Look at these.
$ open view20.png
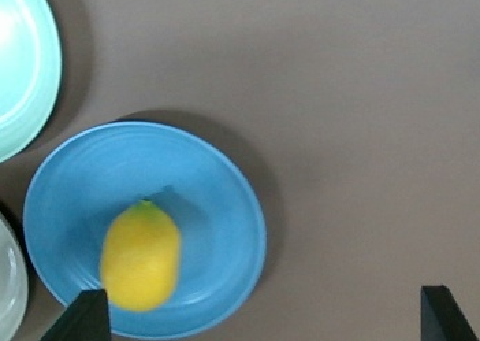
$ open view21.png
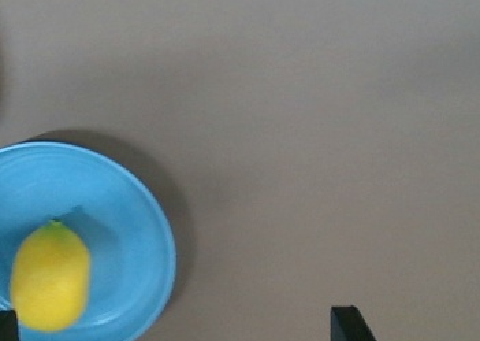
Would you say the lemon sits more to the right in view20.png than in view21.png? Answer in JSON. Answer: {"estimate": "yes"}
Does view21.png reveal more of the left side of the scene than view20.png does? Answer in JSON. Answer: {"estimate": "no"}
